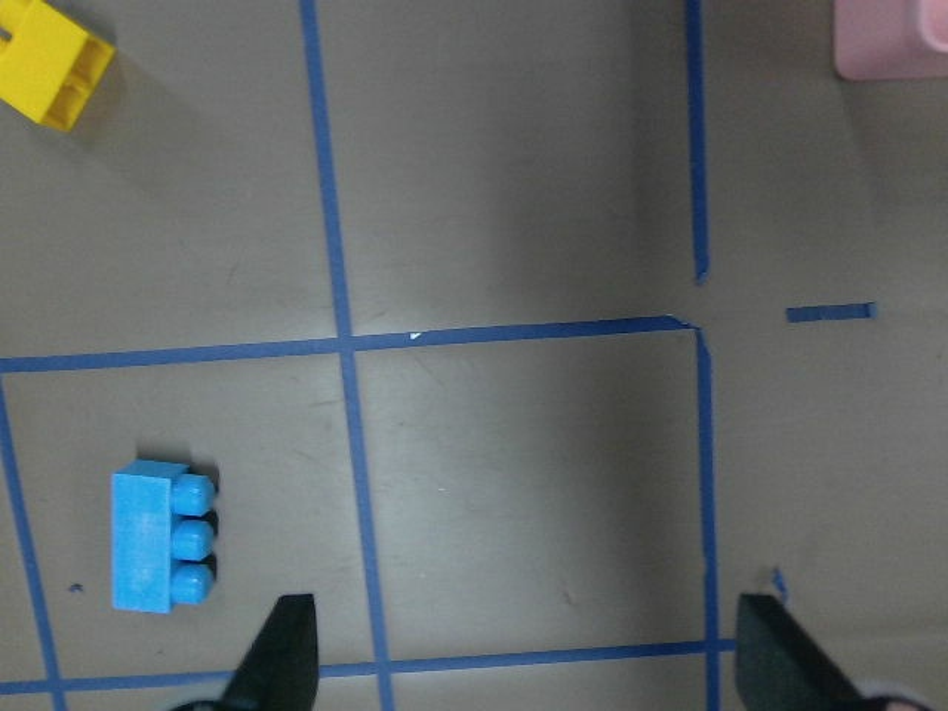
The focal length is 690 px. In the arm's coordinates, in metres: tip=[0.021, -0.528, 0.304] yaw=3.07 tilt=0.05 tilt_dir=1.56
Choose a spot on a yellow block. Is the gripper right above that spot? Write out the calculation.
Yellow block: at (54, 59)
Going straight down, the gripper lands at: (494, 370)
Offset right in the picture ~ -0.265 m
Offset up in the picture ~ 0.197 m
Picture right, in the arm's axes = (cos(yaw), sin(yaw)) = (cos(3.07), sin(3.07)) = (-0.997, 0.072)
Picture up, in the arm's axes = (-sin(yaw), cos(yaw)) = (-0.072, -0.997)
Move = offset right * picture right + offset up * picture up = -0.265 * (-0.997, 0.072) + 0.197 * (-0.072, -0.997) = (0.250, -0.215) m
Target = tip + move = (0.021, -0.528) + (0.250, -0.215) = (0.271, -0.743) m
Distance to move = sqrt(0.250**2 + (-0.215)**2) = 0.330 m
Lined up (within 0.02 m)? 0.330 >= 0.02, so no
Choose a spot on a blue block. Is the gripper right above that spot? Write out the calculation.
Blue block: at (159, 544)
Going straight down, the gripper lands at: (494, 370)
Offset right in the picture ~ -0.224 m
Offset up in the picture ~ -0.109 m
Picture right, in the arm's axes = (cos(yaw), sin(yaw)) = (cos(3.07), sin(3.07)) = (-0.997, 0.072)
Picture up, in the arm's axes = (-sin(yaw), cos(yaw)) = (-0.072, -0.997)
Move = offset right * picture right + offset up * picture up = -0.224 * (-0.997, 0.072) + (-0.109) * (-0.072, -0.997) = (0.231, 0.093) m
Target = tip + move = (0.021, -0.528) + (0.231, 0.093) = (0.252, -0.435) m
Distance to move = sqrt(0.231**2 + 0.093**2) = 0.249 m
Lined up (within 0.02 m)? 0.249 >= 0.02, so no
